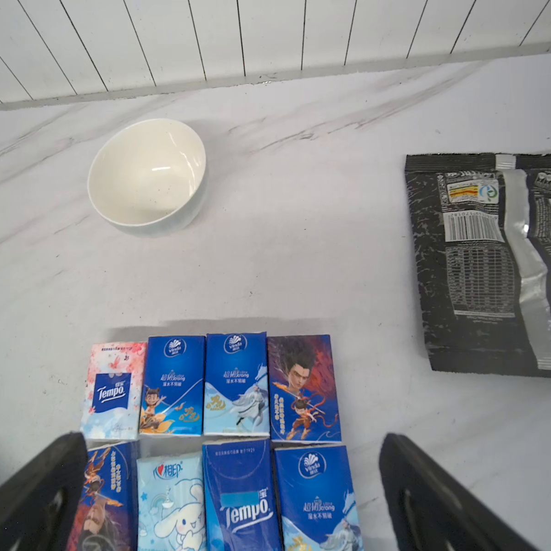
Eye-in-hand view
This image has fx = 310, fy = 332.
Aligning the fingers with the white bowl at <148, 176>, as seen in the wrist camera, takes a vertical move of 1.0 inches up.
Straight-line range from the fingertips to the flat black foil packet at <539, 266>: 12.2 inches.
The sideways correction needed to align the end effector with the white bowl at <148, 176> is 4.1 inches to the left.
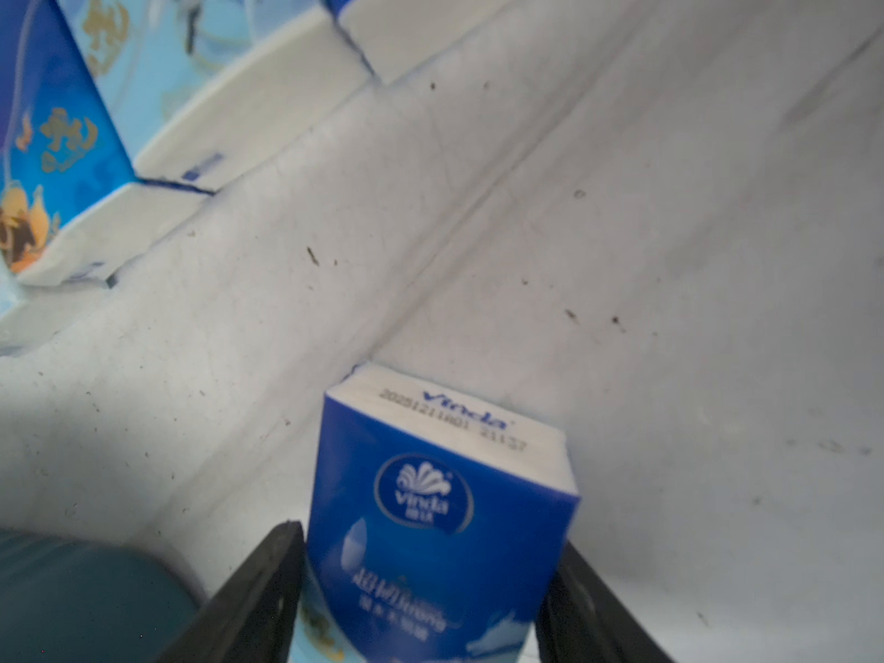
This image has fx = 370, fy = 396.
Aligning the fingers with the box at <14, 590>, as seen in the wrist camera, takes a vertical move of 1.3 inches down.
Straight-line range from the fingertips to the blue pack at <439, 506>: 1.2 inches.
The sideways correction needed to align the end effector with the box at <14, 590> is 5.1 inches to the left.
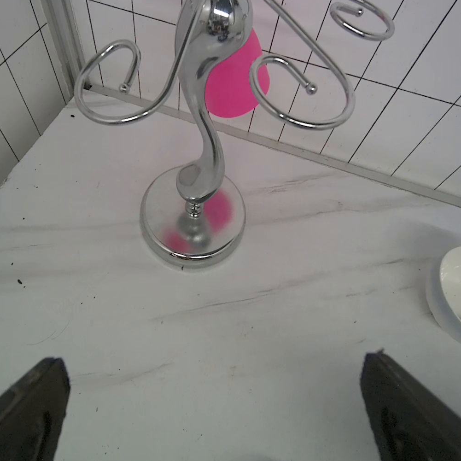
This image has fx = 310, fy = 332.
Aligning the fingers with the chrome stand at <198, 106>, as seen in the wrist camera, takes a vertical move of 1.1 inches up.
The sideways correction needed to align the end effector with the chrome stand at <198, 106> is 0.2 inches to the left.
